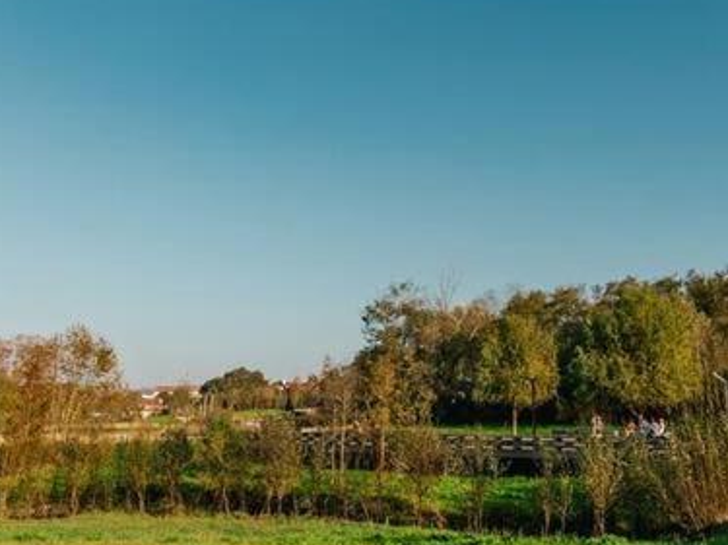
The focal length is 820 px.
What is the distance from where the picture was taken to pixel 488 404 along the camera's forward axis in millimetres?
54341

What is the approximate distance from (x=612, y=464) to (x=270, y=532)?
338 inches

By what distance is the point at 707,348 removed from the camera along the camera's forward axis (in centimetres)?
4511

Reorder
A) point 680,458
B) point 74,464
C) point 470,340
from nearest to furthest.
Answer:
point 680,458 → point 74,464 → point 470,340

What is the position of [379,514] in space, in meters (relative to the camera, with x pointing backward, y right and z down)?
(-24.44, 0.81, 6.75)

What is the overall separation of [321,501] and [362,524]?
333 centimetres

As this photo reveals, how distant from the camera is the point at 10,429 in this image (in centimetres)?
2997

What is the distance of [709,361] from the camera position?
42.3 m

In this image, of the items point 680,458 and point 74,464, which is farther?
point 74,464

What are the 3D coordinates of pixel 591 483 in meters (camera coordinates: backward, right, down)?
(-17.99, 5.18, 4.62)

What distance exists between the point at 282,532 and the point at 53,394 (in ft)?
39.3

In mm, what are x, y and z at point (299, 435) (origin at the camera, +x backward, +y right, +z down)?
(-27804, -1616, 5068)

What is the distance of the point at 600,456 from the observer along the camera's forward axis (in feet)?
59.7

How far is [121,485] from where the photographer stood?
28741 mm

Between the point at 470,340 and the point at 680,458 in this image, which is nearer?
the point at 680,458

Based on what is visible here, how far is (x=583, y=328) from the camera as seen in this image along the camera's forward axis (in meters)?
51.0

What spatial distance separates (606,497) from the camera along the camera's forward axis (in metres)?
18.0

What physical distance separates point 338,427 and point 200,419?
496 cm

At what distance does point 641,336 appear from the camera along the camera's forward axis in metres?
45.3

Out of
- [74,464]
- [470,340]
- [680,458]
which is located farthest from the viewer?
[470,340]

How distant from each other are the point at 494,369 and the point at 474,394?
4.60 metres

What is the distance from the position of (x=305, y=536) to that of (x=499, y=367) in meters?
28.4
